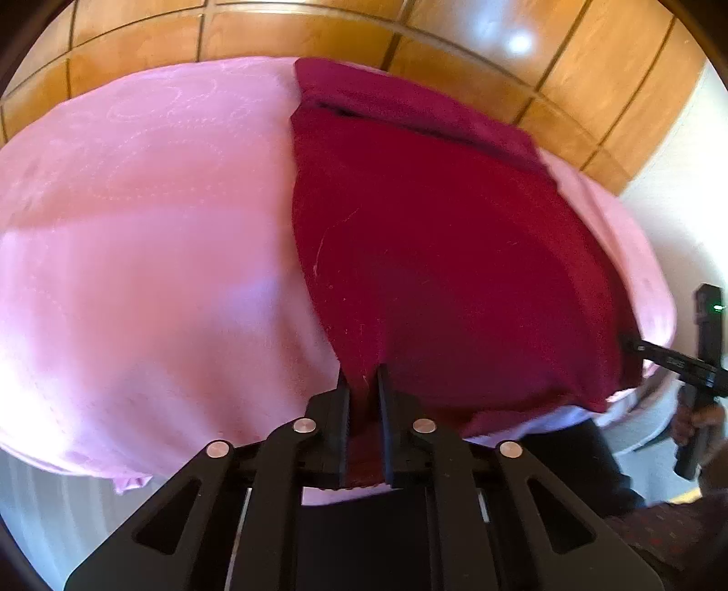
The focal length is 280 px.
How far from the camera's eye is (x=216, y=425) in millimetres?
103

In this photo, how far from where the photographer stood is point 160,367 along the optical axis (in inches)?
3.88

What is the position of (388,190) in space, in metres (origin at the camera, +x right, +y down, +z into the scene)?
(0.018, -0.085, 0.198)

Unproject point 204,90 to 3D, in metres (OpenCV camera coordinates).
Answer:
(-0.206, -0.276, 0.241)

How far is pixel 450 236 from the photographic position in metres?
0.192

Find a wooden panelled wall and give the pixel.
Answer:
(454, 40)

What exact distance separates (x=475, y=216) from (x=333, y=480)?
22.0cm

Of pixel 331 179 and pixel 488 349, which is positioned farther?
pixel 331 179

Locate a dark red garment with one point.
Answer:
[446,245]

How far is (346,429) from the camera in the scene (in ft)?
0.259

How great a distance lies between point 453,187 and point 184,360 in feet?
0.795

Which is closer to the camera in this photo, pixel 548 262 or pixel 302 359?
pixel 302 359

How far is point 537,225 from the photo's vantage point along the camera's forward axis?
0.252m

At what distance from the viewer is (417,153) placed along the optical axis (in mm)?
243

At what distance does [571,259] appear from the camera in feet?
0.808

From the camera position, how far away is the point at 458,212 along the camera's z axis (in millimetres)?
211

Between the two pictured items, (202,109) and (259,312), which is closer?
(259,312)

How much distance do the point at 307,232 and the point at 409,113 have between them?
0.735ft

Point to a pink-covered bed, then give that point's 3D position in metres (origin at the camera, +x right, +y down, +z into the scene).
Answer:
(136, 255), at (-0.126, -0.027, 0.117)
